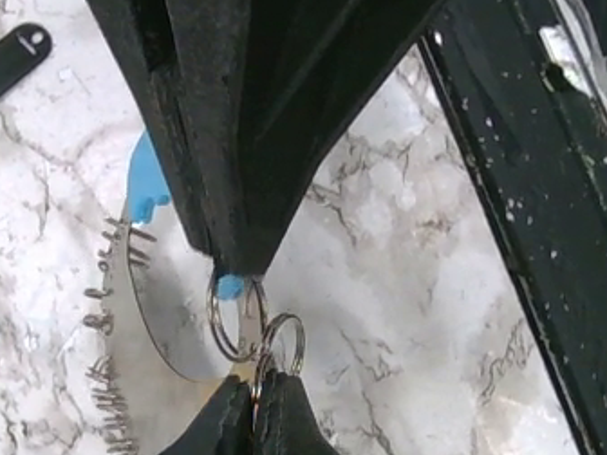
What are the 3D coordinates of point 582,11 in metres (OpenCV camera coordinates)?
(0.131, -0.101, 0.346)

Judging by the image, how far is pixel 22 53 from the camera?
349mm

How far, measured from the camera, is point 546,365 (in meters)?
0.31

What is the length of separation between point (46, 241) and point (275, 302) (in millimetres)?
111

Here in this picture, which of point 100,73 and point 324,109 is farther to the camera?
point 100,73

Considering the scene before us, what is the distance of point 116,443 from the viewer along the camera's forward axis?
30.3cm

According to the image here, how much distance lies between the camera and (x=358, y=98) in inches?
5.65

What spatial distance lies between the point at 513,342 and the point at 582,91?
0.12m

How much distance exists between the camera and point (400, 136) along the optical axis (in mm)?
337

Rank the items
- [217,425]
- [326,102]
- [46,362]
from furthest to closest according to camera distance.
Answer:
[46,362] → [326,102] → [217,425]

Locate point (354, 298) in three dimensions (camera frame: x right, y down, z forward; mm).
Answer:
(23, 32, 318)

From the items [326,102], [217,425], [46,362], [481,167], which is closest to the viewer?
[217,425]

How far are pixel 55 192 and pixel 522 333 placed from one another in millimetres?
224

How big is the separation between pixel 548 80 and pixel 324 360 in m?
0.17

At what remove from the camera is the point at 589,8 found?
0.35m

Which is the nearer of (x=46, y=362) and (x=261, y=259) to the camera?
(x=261, y=259)

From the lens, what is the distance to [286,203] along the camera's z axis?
0.15 m

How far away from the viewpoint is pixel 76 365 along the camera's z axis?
1.025 feet

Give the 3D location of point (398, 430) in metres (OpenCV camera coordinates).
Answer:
(0.041, 0.089, 0.302)

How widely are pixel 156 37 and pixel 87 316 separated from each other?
0.23 m

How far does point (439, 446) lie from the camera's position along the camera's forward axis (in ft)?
0.98

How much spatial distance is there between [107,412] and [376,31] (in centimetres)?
22.9

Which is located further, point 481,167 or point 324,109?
point 481,167
